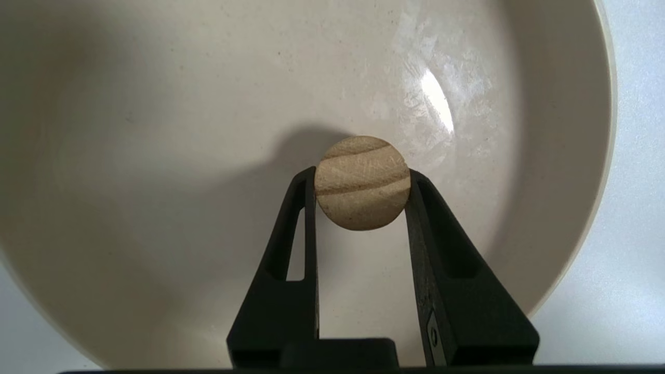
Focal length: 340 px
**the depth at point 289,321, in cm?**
The depth is 6.8 centimetres.

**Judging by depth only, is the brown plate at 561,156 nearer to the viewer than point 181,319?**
yep

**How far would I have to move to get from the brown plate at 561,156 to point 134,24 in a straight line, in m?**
Around 0.163 metres.

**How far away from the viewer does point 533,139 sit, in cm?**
Roughly 13.4 centimetres from the viewpoint.

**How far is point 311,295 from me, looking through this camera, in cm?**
I'd say 7.3 centimetres.

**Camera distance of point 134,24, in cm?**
Roughly 11.5 centimetres.

